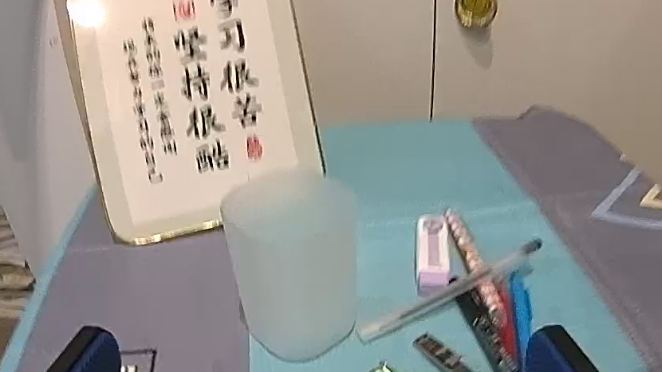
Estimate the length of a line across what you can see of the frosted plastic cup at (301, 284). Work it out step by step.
Real size ≈ 11.6 cm
Endpoints: (280, 170), (316, 358)
Size in the image = √((316 − 280)² + (358 − 170)²) = 191 px
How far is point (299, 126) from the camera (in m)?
0.416
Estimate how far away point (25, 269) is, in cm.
92.4
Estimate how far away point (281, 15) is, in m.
0.402
